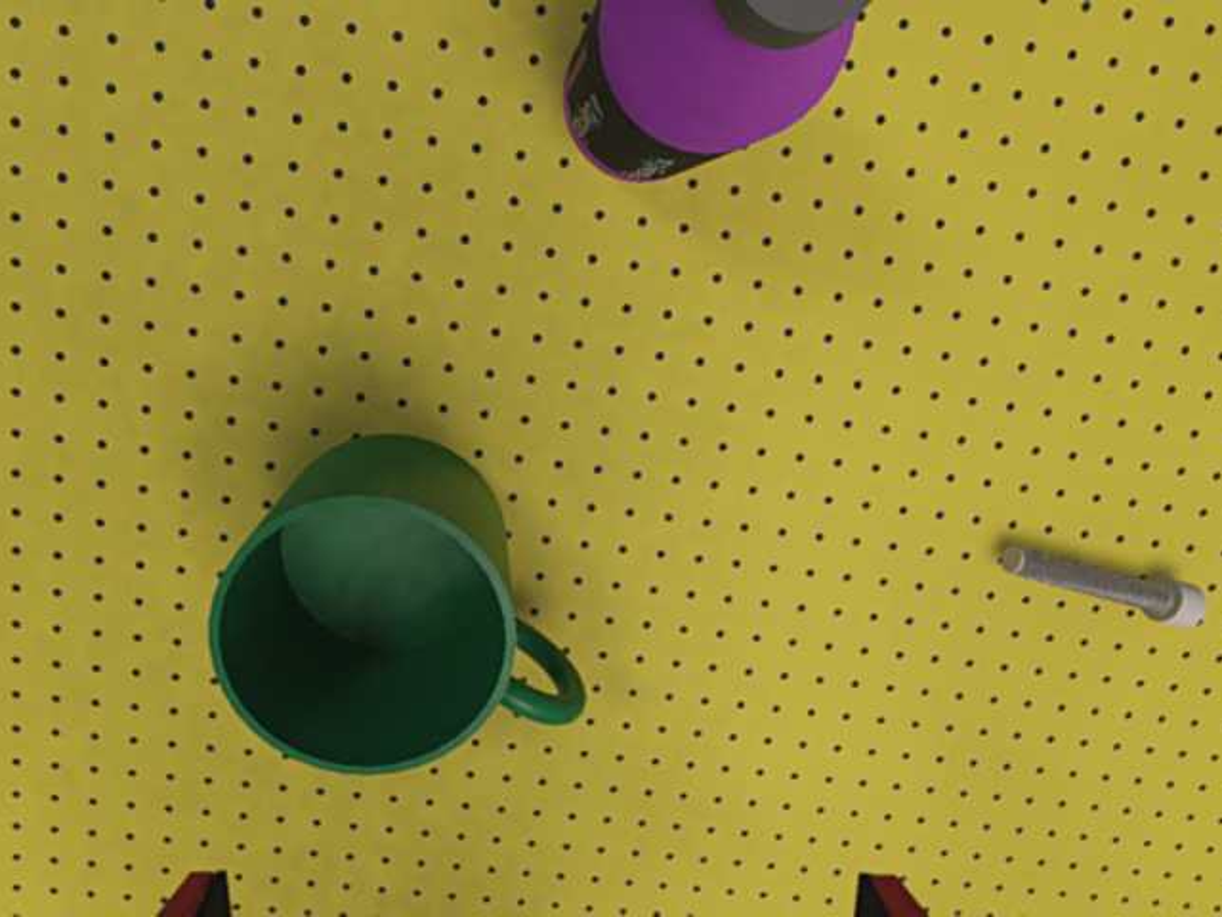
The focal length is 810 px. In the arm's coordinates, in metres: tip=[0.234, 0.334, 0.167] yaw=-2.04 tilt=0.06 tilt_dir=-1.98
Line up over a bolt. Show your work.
Bolt: at (1112, 585)
Where the gripper would land: (515, 631)
Offset right in the picture ~ 0.237 m
Offset up in the picture ~ -0.022 m (measured in the arm's xy plane; from this camera angle, the point appears above the landing spot)
Picture right, in the arm's axes = (cos(yaw), sin(yaw)) = (cos(-2.04), sin(-2.04)) = (-0.452, -0.892)
Picture up, in the arm's axes = (-sin(yaw), cos(yaw)) = (0.892, -0.452)
Move = offset right * picture right + offset up * picture up = 0.237 * (-0.452, -0.892) + (-0.022) * (0.892, -0.452) = (-0.127, -0.201) m
Goal = tip + move = (0.234, 0.334) + (-0.127, -0.201) = (0.107, 0.133) m
Distance to move = sqrt((-0.127)**2 + (-0.201)**2) = 0.238 m
Already lined up (within 0.02 m)? 0.238 >= 0.02, so no
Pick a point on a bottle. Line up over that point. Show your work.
Bottle: at (697, 79)
Where the gripper would land: (515, 631)
Offset right in the picture ~ 0.039 m
Offset up in the picture ~ 0.142 m
Picture right, in the arm's axes = (cos(yaw), sin(yaw)) = (cos(-2.04), sin(-2.04)) = (-0.452, -0.892)
Picture up, in the arm's axes = (-sin(yaw), cos(yaw)) = (0.892, -0.452)
Move = offset right * picture right + offset up * picture up = 0.039 * (-0.452, -0.892) + 0.142 * (0.892, -0.452) = (0.109, -0.099) m
Goal = tip + move = (0.234, 0.334) + (0.109, -0.099) = (0.343, 0.235) m
Distance to move = sqrt(0.109**2 + (-0.099)**2) = 0.147 m
Already lined up (within 0.02 m)? 0.147 >= 0.02, so no
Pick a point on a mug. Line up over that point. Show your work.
Mug: at (379, 614)
Where the gripper would land: (515, 631)
Offset right in the picture ~ -0.051 m
Offset up in the picture ~ -0.028 m (measured in the arm's xy plane; from this camera angle, the point appears above the landing spot)
Picture right, in the arm's axes = (cos(yaw), sin(yaw)) = (cos(-2.04), sin(-2.04)) = (-0.452, -0.892)
Picture up, in the arm's axes = (-sin(yaw), cos(yaw)) = (0.892, -0.452)
Move = offset right * picture right + offset up * picture up = -0.051 * (-0.452, -0.892) + (-0.028) * (0.892, -0.452) = (-0.002, 0.058) m
Goal = tip + move = (0.234, 0.334) + (-0.002, 0.058) = (0.232, 0.392) m
Distance to move = sqrt((-0.002)**2 + 0.058**2) = 0.058 m
Already lined up (within 0.02 m)? 0.058 >= 0.02, so no
